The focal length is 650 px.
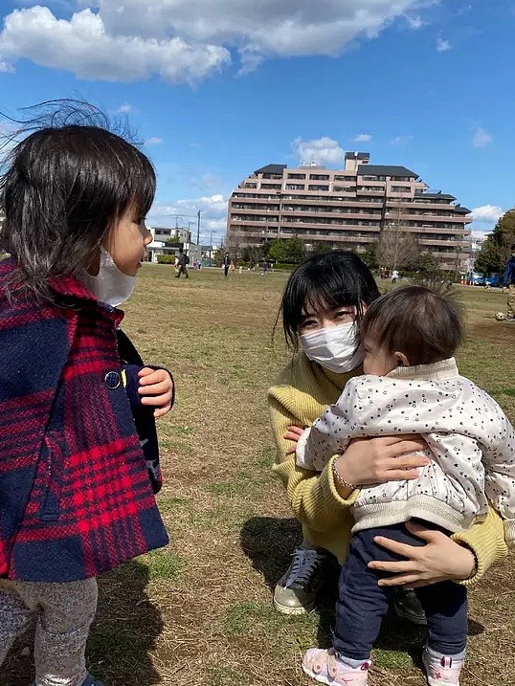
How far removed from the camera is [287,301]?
242 centimetres

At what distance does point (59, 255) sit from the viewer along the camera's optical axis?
4.86ft

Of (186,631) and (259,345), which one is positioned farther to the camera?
(259,345)

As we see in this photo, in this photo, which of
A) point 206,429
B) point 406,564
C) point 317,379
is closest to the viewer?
point 406,564

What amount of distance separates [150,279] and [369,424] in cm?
2503

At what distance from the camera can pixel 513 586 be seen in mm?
2816

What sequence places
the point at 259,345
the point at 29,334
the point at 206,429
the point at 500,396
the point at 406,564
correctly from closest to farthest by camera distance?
the point at 29,334 < the point at 406,564 < the point at 206,429 < the point at 500,396 < the point at 259,345

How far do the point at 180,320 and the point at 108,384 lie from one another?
1051 centimetres

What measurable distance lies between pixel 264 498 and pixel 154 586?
113cm

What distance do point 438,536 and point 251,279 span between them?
3465 centimetres

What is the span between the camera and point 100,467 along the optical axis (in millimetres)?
1523

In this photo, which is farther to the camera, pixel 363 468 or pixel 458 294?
pixel 458 294

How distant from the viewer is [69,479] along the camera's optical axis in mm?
1476

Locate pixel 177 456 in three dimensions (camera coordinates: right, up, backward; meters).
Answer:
(-0.52, -0.75, -4.24)

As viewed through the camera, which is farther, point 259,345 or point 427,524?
point 259,345

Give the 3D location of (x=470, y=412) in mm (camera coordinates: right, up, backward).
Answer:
(625, -206, -1950)

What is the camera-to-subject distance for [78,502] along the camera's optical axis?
1476 millimetres

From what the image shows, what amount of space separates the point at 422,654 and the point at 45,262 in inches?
71.8

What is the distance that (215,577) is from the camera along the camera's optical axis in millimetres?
2722

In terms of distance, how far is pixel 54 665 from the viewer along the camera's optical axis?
1.70m

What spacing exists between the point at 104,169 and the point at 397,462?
3.85 feet

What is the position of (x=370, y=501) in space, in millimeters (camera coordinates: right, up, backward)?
(352, -495, -2041)

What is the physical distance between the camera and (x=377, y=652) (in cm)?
229
